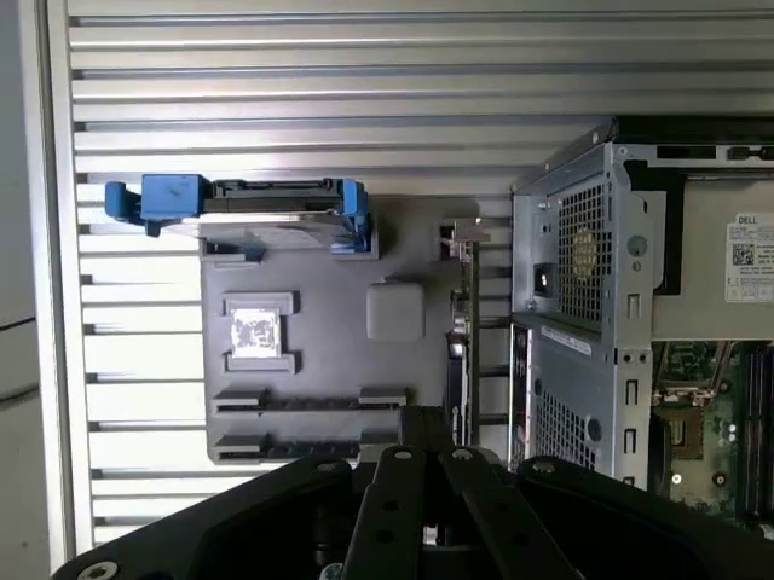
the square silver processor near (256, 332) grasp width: 3.7cm
